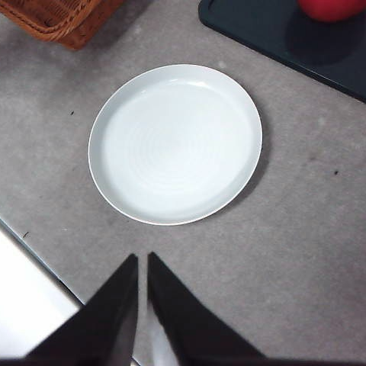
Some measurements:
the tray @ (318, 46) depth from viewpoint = 36.4 centimeters.
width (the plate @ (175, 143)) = 18.4 centimeters.
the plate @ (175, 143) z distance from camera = 37.5 centimeters.
